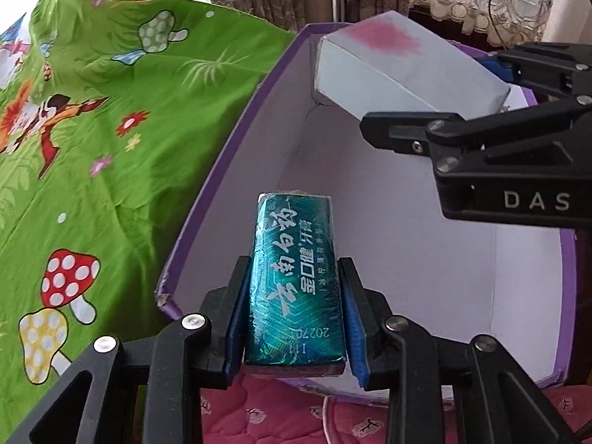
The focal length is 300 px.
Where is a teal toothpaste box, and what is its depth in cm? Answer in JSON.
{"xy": [294, 279], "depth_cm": 9.7}
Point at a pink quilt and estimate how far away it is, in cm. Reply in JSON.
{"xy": [279, 436], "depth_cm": 14.5}
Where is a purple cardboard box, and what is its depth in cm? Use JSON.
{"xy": [220, 161], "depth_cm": 19.4}
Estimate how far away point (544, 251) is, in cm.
15.4
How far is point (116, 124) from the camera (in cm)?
25.0
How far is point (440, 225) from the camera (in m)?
0.27
